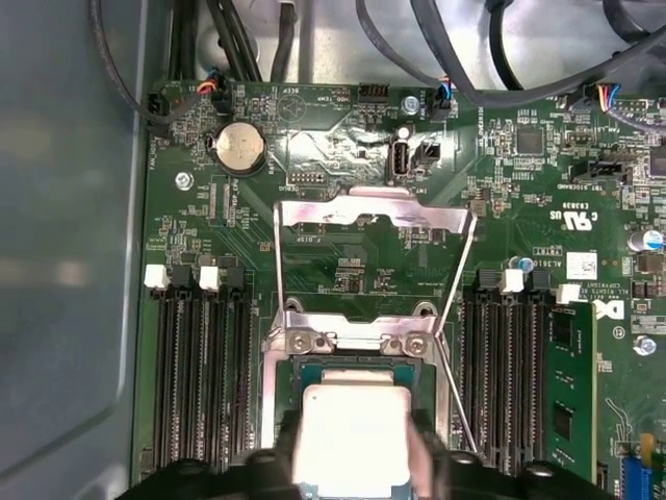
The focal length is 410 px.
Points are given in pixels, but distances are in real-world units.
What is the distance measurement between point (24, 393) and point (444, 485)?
0.112 meters

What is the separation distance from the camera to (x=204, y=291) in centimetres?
16.3

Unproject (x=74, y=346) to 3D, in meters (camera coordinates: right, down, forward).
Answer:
(-0.083, 0.030, 0.132)

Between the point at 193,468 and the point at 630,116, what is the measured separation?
21.2 centimetres

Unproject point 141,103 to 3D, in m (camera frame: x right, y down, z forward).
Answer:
(-0.078, -0.061, 0.167)

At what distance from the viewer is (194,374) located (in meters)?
0.166

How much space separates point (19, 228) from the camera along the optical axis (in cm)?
10.7

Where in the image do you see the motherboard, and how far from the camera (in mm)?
(500, 156), 175 mm

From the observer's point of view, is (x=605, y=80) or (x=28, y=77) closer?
(x=28, y=77)

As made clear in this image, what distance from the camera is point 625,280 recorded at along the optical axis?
0.567 feet

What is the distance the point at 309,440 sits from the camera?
0.512 ft

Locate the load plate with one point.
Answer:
[312,210]

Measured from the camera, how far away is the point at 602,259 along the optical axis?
173 mm

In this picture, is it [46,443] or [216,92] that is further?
[216,92]

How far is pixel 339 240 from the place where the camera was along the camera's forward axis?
17.2 cm

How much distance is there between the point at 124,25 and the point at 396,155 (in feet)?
0.379

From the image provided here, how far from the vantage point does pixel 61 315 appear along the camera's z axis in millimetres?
125

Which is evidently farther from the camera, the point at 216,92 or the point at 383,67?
the point at 383,67
